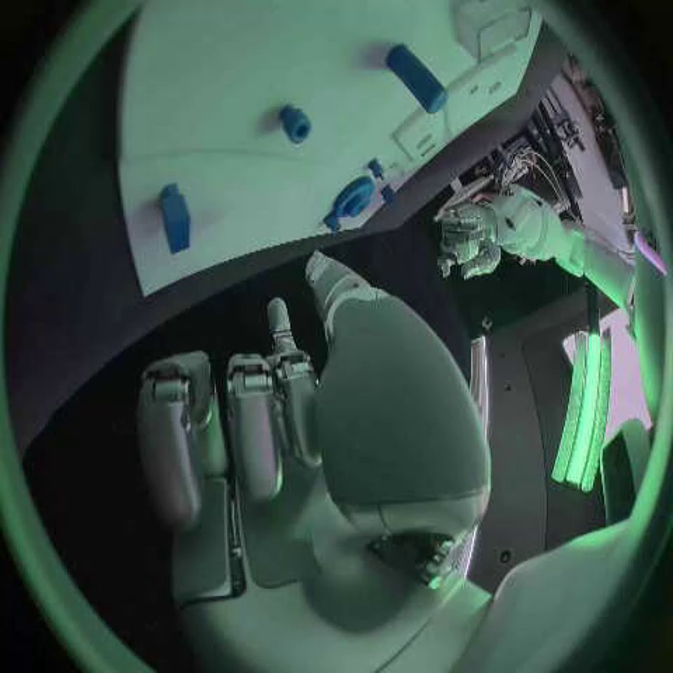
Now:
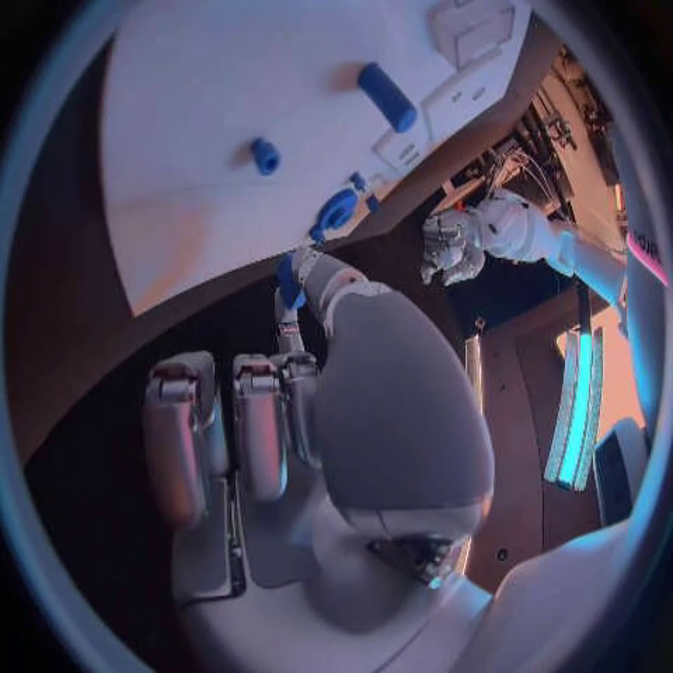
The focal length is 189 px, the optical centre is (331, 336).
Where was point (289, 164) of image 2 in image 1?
[316, 138]
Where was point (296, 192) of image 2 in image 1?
[316, 174]
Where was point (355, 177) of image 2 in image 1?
[373, 164]
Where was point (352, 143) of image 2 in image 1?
[375, 127]
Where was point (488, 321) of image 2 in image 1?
[495, 322]
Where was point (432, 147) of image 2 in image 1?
[448, 139]
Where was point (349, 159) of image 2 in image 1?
[370, 143]
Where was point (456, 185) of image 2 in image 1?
[464, 183]
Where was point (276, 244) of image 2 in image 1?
[291, 232]
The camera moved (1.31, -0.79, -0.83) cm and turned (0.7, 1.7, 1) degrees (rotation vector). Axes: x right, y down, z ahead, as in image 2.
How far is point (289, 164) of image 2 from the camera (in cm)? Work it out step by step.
In image 1: (316, 138)
Lens distortion: too large to triangulate
Estimated depth: about 11.2 cm
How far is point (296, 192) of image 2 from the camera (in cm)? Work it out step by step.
In image 1: (316, 174)
Lens distortion: too large to triangulate
Estimated depth: about 15.5 cm
